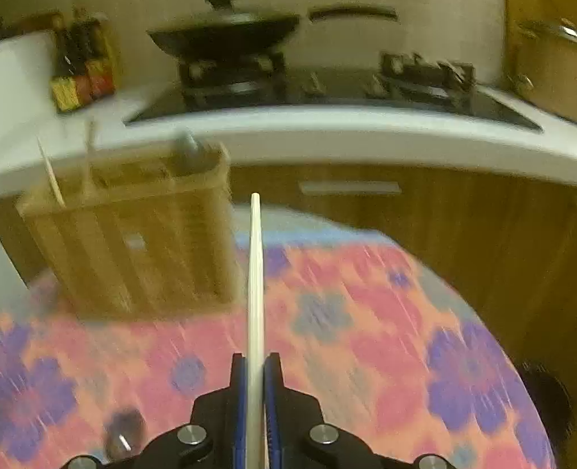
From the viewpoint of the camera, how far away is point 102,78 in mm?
795

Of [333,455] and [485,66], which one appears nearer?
[333,455]

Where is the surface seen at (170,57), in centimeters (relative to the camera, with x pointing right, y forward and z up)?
(-33.1, 90.1, 53.6)

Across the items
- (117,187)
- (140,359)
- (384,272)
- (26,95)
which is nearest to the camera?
(140,359)

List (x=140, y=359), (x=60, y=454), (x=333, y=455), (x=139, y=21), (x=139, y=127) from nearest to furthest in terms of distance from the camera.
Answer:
(x=333, y=455)
(x=60, y=454)
(x=140, y=359)
(x=139, y=127)
(x=139, y=21)

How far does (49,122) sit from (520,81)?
1.21m

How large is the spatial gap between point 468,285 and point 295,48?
2.471 feet

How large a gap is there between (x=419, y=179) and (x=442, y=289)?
19.8 cm

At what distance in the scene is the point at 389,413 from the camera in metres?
0.24

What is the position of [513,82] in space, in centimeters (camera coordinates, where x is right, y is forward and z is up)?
(67.5, 81.7, 47.5)

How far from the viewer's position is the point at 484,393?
0.809ft

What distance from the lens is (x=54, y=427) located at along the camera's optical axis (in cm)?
22.1

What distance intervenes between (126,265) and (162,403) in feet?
0.40

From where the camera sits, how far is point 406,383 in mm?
262

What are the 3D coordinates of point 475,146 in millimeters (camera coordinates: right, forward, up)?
(265, 437, 132)

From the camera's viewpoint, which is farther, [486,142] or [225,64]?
[225,64]

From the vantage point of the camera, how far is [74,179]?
29.1 cm

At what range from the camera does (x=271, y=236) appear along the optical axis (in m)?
0.42

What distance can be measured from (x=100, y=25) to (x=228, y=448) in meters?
1.06

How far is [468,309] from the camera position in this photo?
0.32m

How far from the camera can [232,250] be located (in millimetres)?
302

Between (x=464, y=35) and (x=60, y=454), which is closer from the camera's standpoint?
(x=60, y=454)

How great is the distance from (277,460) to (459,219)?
0.55m
